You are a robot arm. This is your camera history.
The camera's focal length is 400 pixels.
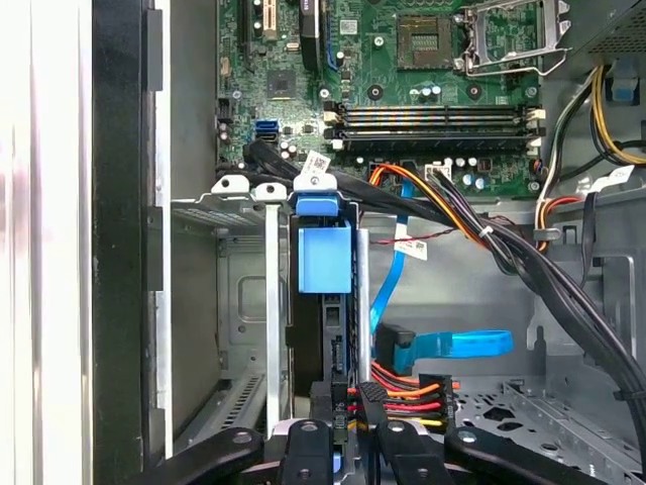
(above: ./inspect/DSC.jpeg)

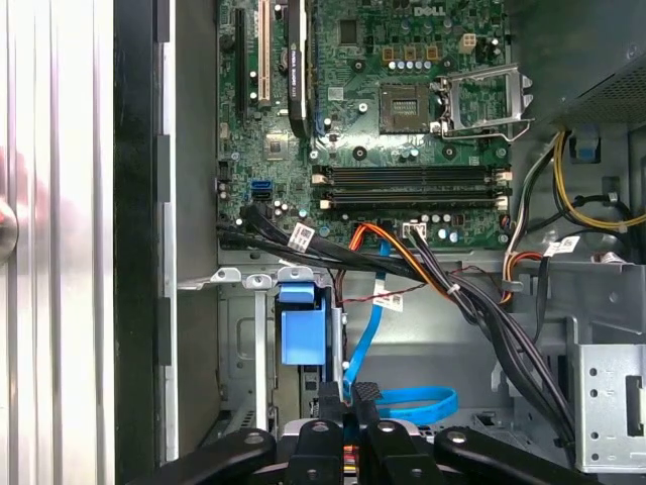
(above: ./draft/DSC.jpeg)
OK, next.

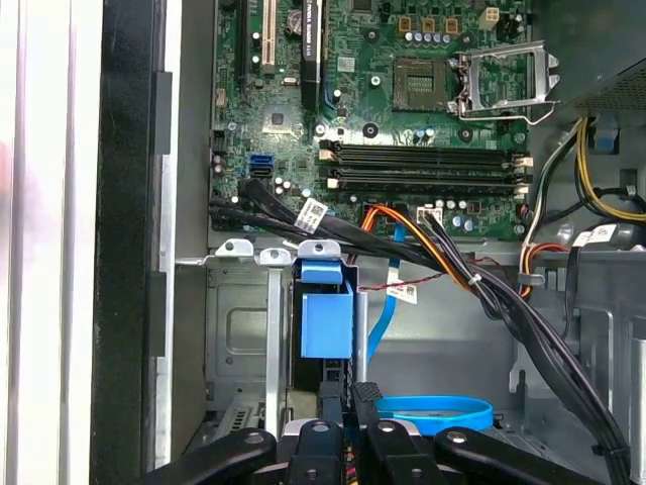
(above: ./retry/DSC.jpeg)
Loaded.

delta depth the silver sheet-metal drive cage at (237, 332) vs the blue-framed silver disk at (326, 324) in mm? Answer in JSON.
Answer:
{"answer_mm": 150}
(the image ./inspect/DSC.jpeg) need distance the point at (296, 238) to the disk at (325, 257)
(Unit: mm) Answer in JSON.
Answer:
{"answer_mm": 14}
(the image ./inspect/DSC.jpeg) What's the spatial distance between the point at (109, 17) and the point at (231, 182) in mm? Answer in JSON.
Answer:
{"answer_mm": 74}
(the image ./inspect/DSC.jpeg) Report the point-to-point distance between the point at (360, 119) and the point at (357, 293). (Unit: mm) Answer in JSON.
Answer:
{"answer_mm": 166}
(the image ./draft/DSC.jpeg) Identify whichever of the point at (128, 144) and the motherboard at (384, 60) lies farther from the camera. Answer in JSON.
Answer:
{"answer": "motherboard at (384, 60)"}
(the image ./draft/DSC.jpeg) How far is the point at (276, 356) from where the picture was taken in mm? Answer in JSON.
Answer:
{"answer_mm": 198}
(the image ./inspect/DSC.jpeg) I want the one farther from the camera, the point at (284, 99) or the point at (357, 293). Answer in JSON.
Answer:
{"answer": "point at (284, 99)"}
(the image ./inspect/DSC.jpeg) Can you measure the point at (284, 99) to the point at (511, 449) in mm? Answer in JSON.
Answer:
{"answer_mm": 269}
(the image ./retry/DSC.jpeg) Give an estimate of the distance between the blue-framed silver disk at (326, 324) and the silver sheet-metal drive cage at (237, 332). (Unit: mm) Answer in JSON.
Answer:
{"answer_mm": 168}
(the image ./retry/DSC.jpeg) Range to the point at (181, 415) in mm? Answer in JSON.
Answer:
{"answer_mm": 236}
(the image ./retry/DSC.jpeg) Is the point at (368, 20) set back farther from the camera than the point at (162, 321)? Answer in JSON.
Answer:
{"answer": true}
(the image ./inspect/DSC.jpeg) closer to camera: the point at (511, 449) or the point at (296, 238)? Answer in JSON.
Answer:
{"answer": "point at (511, 449)"}
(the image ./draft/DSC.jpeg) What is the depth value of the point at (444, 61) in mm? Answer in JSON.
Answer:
{"answer_mm": 336}
